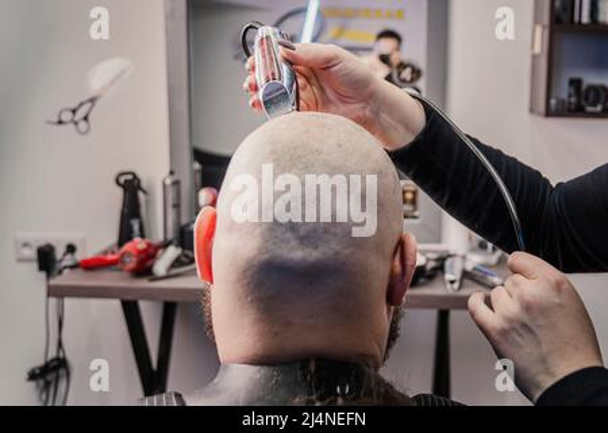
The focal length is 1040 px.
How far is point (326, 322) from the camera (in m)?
1.15
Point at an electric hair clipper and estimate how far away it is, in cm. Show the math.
Position in the image: (272, 71)
Opposite edges: (258, 23), (284, 114)
Size in pixels = √((284 − 258)² + (114 − 23)²) = 95 px
True size ≈ 11.5 cm
Distance = focal length × true size / size in pixels = 1040 × 11.5 / 95 = 125.9 cm
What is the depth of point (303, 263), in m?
1.14
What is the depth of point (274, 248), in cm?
113.7
